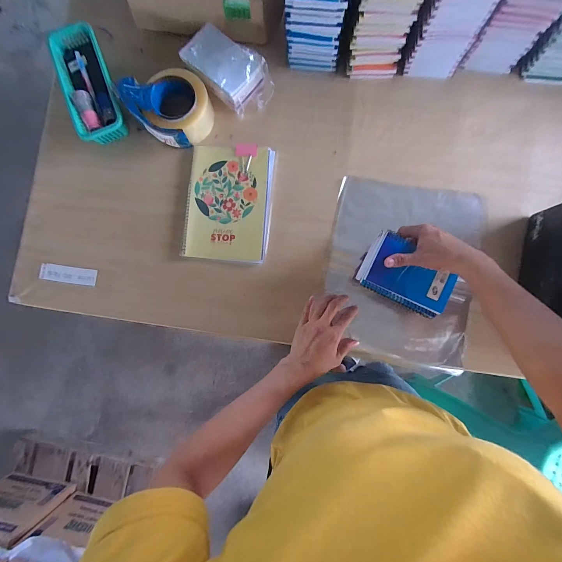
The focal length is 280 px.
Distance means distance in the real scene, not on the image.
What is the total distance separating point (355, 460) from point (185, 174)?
561 mm

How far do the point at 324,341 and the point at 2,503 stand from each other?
5.943ft

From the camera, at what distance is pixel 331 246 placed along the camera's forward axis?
1.742 ft

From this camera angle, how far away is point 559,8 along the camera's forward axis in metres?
0.43

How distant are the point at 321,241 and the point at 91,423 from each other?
1.73m

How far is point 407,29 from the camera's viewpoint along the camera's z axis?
18.60 inches

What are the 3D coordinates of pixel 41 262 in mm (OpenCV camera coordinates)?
(-496, -39, 576)

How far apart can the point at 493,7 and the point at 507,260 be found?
0.41 m

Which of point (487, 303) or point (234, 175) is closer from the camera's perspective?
point (487, 303)

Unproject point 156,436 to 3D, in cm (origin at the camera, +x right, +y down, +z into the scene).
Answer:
(-66.7, 83.4, 149.0)

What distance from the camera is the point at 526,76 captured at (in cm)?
54.7

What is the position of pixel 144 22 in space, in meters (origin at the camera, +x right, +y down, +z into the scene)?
(-0.286, -0.541, 0.583)

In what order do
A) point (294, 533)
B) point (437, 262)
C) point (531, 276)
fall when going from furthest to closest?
point (531, 276)
point (437, 262)
point (294, 533)

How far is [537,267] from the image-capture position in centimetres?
47.2

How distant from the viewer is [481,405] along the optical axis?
4.365 feet

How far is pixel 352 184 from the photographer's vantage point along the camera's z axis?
21.20 inches

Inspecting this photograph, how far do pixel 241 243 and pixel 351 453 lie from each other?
411 millimetres

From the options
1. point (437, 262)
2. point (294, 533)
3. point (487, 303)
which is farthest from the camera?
point (437, 262)

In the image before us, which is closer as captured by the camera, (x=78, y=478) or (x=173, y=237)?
(x=173, y=237)

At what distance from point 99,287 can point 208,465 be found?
1.317 feet

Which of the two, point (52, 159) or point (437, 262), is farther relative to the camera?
point (52, 159)

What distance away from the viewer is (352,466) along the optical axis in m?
0.19

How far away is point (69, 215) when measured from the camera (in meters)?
0.56
